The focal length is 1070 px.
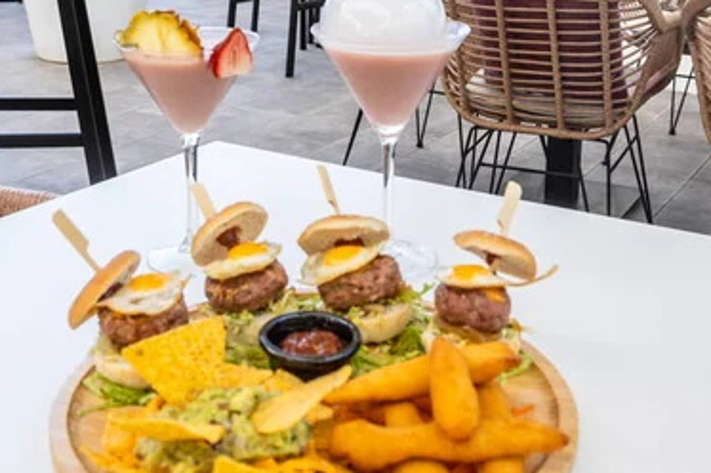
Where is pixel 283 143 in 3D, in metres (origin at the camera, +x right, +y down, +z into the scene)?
(-0.27, -0.35, 4.04)

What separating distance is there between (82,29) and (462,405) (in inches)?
79.1

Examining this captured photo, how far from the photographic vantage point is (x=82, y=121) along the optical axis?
2416 millimetres

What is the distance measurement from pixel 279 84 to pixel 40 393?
4.27 m

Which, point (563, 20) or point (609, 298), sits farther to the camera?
point (563, 20)

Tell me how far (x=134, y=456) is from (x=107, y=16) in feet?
15.7

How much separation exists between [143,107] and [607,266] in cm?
364

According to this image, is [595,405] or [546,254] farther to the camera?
[546,254]

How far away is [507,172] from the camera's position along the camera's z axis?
3749 mm

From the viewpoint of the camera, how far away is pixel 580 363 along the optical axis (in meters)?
0.89

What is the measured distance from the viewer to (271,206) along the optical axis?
4.08 feet

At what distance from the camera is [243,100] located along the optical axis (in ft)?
15.5

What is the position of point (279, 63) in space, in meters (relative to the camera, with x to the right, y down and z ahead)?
(-0.39, -0.88, 5.46)

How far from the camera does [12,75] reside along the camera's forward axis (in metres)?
5.04

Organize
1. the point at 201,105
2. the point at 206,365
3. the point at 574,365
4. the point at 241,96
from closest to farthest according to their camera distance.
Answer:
the point at 206,365 < the point at 574,365 < the point at 201,105 < the point at 241,96

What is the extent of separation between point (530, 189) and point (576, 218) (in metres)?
2.33

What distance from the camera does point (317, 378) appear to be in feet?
2.39

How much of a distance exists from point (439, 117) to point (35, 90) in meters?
1.81

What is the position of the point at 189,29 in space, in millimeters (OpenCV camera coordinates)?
(-159, -199, 1020)

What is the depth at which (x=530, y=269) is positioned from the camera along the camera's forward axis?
0.86 meters

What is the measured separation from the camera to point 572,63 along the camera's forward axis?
2.56m

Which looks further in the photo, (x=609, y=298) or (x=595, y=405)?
(x=609, y=298)

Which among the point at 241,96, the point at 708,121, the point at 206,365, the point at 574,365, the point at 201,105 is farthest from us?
the point at 241,96
